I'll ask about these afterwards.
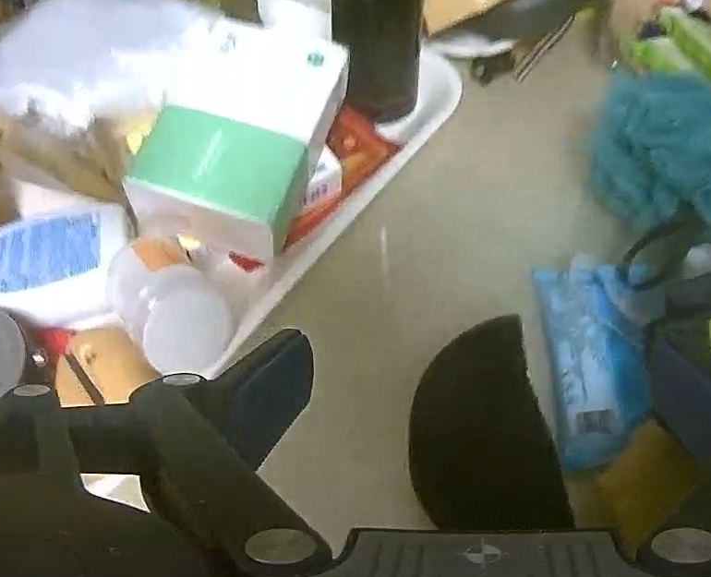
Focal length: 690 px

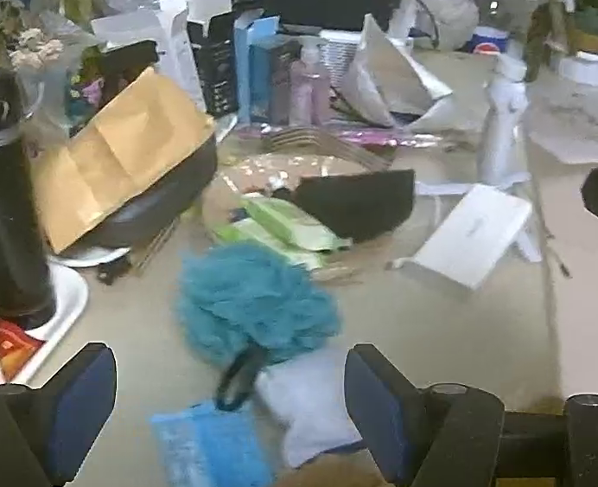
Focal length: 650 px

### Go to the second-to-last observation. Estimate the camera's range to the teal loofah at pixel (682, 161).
about 354 mm

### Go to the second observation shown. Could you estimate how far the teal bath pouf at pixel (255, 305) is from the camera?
about 488 mm

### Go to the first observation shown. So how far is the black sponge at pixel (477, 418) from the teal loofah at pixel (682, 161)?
about 188 mm

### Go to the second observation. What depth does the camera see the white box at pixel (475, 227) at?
about 685 mm

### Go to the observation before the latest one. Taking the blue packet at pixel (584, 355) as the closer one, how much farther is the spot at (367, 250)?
about 65 mm

